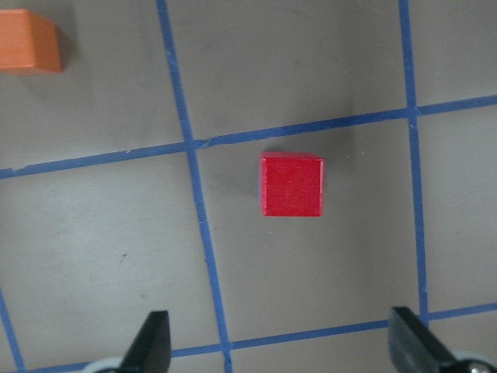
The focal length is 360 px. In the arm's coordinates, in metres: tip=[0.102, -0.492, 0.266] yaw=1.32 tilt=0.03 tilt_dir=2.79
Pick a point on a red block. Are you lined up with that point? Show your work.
Red block: at (292, 176)
Spot straight below the gripper: (260, 216)
Gap right in the image ≈ 0.029 m
Gap up in the image ≈ 0.052 m
Image right, in the arm's axes = (cos(yaw), sin(yaw)) = (cos(1.32), sin(1.32)) = (0.248, 0.969)
Image up, in the arm's axes = (-sin(yaw), cos(yaw)) = (-0.969, 0.248)
Move = gap right · image right + gap up · image up = 0.029 · (0.248, 0.969) + 0.052 · (-0.969, 0.248) = (-0.043, 0.041) m
Target = tip + move = (0.102, -0.492) + (-0.043, 0.041) = (0.059, -0.451) m
Distance to move = √((-0.043)² + 0.041²) = 0.059 m
Lined up (within 0.02 m)? 0.059 ≥ 0.02, so no
